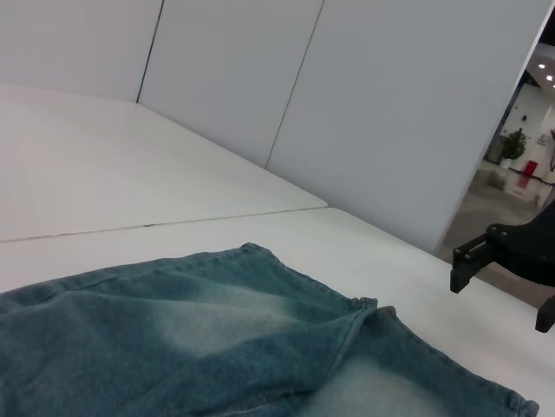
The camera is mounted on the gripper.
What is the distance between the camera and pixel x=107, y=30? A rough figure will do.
1.14 meters
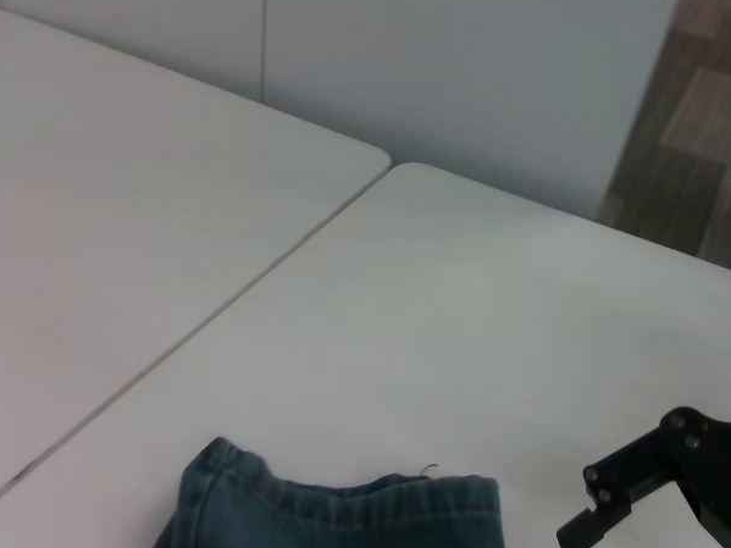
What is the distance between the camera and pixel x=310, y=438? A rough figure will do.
0.46 meters
